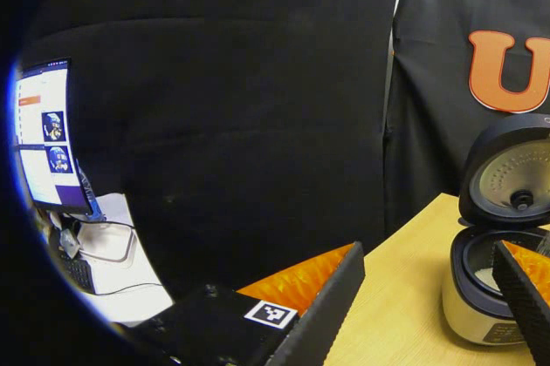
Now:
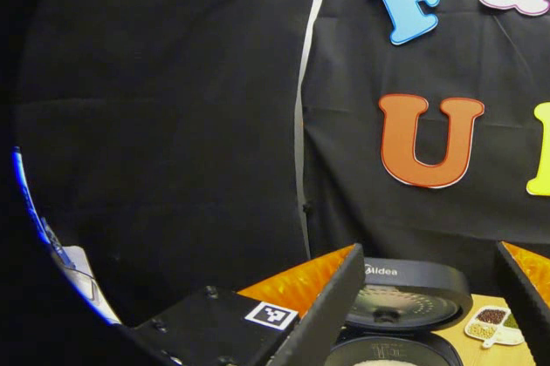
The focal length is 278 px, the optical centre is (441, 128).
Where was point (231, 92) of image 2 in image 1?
[335, 18]
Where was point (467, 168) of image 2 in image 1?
[546, 96]
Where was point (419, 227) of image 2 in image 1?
hidden
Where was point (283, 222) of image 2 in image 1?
[364, 146]
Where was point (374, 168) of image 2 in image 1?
[462, 93]
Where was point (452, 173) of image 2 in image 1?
[533, 100]
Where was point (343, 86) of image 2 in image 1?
[436, 23]
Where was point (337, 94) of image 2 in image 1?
[430, 29]
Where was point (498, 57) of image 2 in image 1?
out of view
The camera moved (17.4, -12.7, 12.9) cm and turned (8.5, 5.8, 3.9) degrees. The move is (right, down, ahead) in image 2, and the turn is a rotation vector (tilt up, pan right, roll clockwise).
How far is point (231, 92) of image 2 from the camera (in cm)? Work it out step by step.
Same point in image 1: (335, 18)
Lens distortion: too large to triangulate
Depth: about 62.0 cm
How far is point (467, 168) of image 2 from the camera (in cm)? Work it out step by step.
Same point in image 1: (546, 96)
Lens distortion: too large to triangulate
Depth: about 76.5 cm
